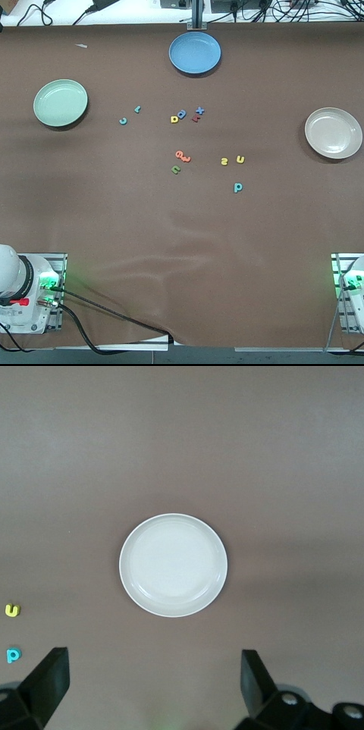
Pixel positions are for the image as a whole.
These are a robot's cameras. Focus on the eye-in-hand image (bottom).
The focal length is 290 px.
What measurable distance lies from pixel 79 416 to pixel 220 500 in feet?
0.935

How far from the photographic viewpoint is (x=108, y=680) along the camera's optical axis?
62.4cm

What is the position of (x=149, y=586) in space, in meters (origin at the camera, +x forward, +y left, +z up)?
(0.569, 0.063, -0.074)

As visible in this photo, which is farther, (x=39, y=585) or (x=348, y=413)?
(x=39, y=585)

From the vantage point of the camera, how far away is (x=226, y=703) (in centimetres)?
64.0

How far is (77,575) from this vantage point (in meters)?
0.567

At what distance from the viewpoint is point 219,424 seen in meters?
0.507

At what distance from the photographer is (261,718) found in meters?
0.092

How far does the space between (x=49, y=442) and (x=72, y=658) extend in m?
0.430

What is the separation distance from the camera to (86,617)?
58.8cm

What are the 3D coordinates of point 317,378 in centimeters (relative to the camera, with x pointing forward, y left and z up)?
(49.3, -22.7, 28.5)

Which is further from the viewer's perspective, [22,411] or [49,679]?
[22,411]

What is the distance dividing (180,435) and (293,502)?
23.7cm

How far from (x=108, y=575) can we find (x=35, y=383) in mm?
357

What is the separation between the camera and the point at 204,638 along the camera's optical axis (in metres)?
0.602

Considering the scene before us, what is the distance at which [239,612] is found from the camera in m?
0.590
